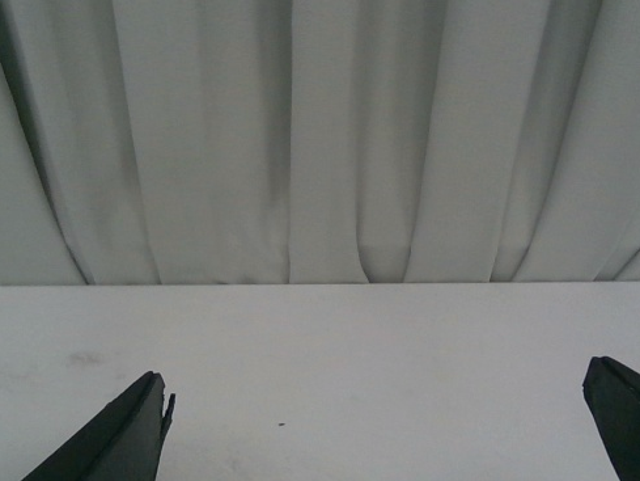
**what depth is the point at (x=431, y=367) at
Measure in m. Roughly is fine.**
Approximately 0.48 metres

**Would the point at (x=376, y=47) be more than 0.19 metres from the camera in this shot? Write 1 for yes and 0 for no.**
1

**Tell me the distance from the viewpoint to the point at (x=21, y=72). Measure in m. Roughly is fine.**
Approximately 0.46 metres

**How much more remote from the camera is the point at (x=204, y=192) than the point at (x=145, y=422)? Measure in m. Roughly is fine.**
Approximately 0.42 metres

**Estimate, in the real 3D scene, the distance from the point at (x=204, y=192) to the point at (x=145, y=422). Measure in m. Roughly is fine.**
Approximately 0.43 metres

**Give me the direct distance from the point at (x=431, y=367) to the point at (x=355, y=406). Measure in m. Roughly is fine.**
Approximately 0.09 metres

